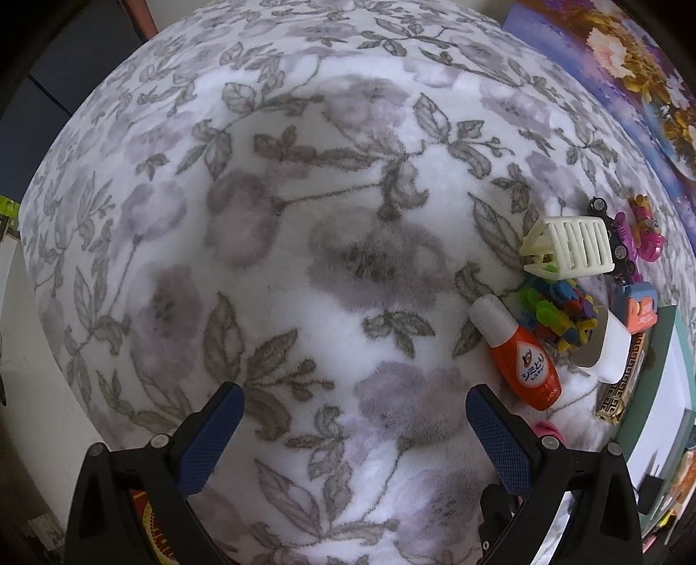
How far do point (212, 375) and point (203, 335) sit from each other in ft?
0.07

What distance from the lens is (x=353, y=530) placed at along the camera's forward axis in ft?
0.38

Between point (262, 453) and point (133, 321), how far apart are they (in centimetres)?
11.2

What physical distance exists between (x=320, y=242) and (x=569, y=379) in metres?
0.18

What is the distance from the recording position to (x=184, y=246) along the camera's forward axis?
130mm

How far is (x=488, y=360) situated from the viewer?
0.13 metres

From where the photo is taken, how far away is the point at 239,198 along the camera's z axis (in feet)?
0.44

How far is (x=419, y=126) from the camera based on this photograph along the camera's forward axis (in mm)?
142

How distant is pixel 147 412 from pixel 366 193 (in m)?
0.19

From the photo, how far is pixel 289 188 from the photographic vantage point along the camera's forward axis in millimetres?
135

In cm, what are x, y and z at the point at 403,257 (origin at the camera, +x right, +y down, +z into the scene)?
(2.6, -2.4, 13.3)

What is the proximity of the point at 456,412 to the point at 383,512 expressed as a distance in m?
0.07

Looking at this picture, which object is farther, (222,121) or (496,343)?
(222,121)

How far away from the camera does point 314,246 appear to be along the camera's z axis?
0.13 meters

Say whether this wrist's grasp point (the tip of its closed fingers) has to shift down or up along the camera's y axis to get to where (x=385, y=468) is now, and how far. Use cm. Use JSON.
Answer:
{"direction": "down", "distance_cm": 5.1}

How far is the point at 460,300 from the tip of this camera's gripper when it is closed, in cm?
6.8

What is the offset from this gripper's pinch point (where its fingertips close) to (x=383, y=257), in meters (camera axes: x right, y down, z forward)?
(0.016, -0.059, 0.002)

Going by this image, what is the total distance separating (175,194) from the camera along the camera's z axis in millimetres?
133

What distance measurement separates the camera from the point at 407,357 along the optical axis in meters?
0.13

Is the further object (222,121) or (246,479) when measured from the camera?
(222,121)

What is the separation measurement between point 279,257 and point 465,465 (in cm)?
15.4

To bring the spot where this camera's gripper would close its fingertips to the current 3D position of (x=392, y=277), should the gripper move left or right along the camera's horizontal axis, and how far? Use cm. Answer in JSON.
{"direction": "right", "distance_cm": 2.0}

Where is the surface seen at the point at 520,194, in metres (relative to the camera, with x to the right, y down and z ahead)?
(0.111, -0.074, 0.140)

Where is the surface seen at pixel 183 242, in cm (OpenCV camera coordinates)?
(-9.9, -3.7, 13.0)
